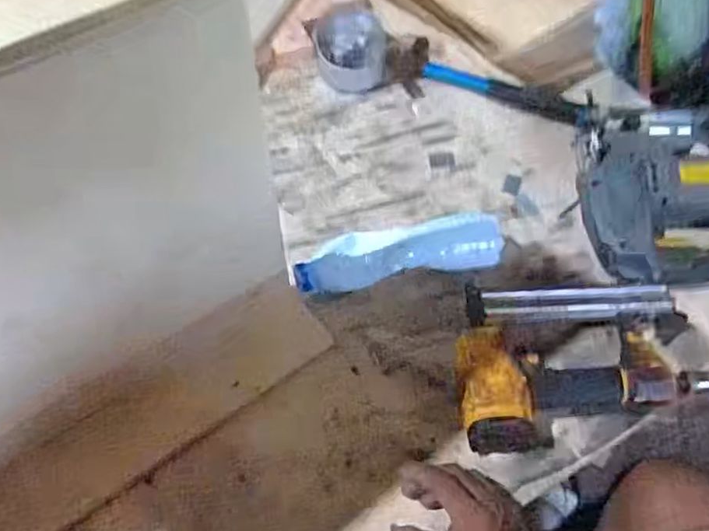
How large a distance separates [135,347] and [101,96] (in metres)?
0.212

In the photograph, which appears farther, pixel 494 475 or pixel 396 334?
pixel 396 334

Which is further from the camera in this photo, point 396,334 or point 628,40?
point 628,40

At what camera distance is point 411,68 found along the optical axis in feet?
2.846

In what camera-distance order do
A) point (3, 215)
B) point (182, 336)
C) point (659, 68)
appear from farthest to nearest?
point (659, 68) → point (182, 336) → point (3, 215)

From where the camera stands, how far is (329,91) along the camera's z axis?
33.25 inches

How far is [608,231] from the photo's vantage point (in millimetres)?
647

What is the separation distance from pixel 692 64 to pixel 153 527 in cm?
167.7

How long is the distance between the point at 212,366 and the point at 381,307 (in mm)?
183

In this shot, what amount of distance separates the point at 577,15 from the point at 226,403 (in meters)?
0.653

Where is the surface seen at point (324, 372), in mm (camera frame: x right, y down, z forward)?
(-31, 109, 598)

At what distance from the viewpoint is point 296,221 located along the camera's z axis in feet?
2.295

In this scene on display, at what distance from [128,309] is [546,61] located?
615 mm

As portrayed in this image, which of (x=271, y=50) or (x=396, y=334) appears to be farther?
(x=271, y=50)

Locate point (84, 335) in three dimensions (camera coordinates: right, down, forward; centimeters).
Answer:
(-22.7, 6.0, 50.1)

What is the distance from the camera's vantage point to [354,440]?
547 mm

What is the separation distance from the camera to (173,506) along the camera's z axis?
0.517 metres

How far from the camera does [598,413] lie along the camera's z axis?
1.844 feet

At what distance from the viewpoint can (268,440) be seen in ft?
1.862

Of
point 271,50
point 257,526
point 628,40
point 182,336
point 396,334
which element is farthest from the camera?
point 628,40

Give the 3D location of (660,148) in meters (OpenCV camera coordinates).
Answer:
(0.347, -0.132, 0.679)

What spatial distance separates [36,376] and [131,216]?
15.3cm

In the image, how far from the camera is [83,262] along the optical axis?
0.485m
